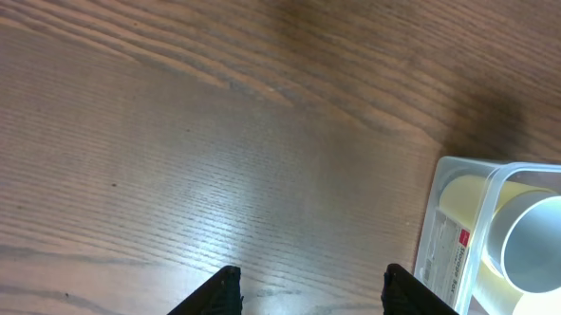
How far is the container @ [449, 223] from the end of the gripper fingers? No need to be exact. 0.22 m.
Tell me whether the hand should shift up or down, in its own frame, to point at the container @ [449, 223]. Down.
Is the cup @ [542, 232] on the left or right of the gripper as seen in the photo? Right.
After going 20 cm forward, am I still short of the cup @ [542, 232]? Nope.
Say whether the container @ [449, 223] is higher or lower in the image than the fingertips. Higher.
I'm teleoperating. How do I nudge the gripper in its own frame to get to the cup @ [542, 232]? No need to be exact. Right 0.19 m; down 0.08 m; forward 0.12 m.
